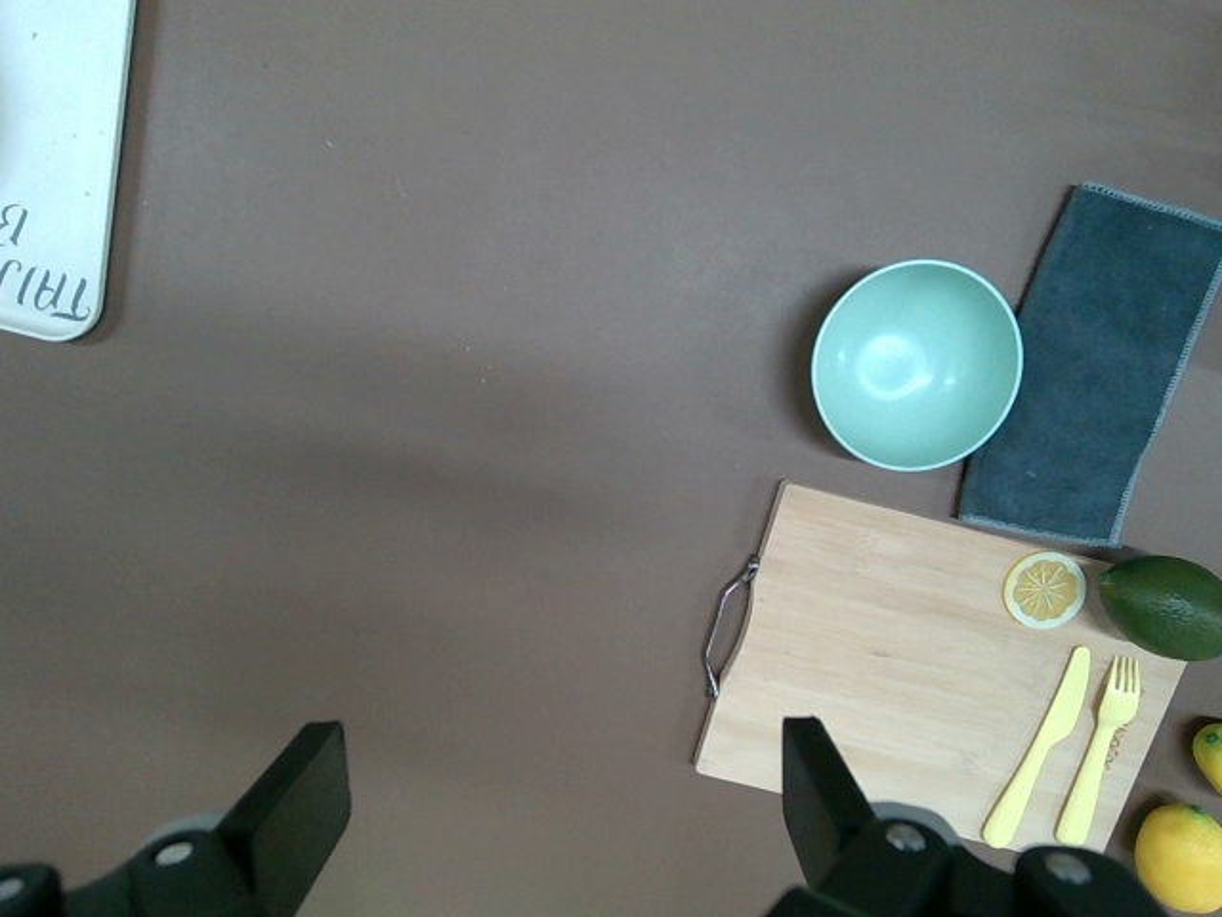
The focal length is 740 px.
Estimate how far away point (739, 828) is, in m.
0.585
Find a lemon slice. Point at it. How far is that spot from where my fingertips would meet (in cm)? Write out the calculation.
Where the fingertips would meet: at (566, 730), depth ≈ 16.4 cm
Lemon slice: at (1045, 583), depth ≈ 53.1 cm
Ahead = object depth - fingertip depth = 53.1 - 16.4 = 36.7 cm
Right of the fingertips ≈ 32.2 cm
Down from the fingertips ≈ 2.9 cm
Straight-line distance = sqrt(ahead^2 + right^2 + down^2) = sqrt(36.7^2 + 32.2^2 + 2.9^2) = 48.9 cm
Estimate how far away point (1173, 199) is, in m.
0.493
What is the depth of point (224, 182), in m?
0.503
